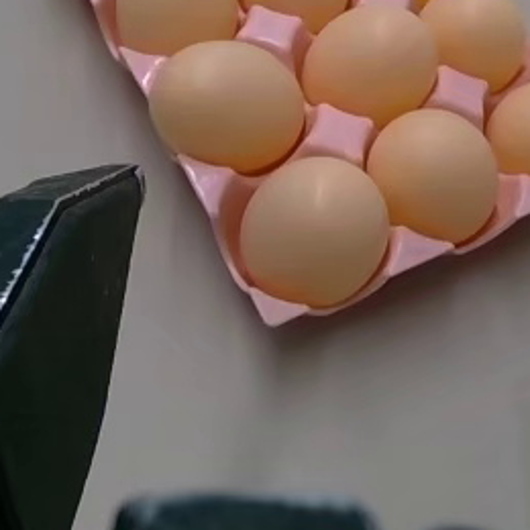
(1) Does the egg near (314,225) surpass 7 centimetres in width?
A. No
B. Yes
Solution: A
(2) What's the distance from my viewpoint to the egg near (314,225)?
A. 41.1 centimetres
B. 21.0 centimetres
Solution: B
